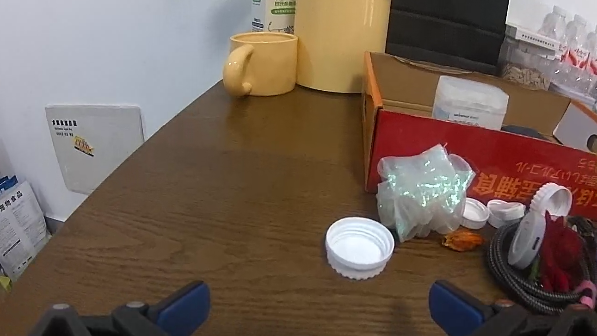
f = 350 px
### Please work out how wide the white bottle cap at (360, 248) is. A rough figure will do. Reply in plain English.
I'd say 0.04 meters.

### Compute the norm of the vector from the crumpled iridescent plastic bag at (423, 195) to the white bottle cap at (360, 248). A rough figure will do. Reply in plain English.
Somewhere around 0.05 meters.

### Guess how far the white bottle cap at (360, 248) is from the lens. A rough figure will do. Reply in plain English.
It's about 0.20 meters away.

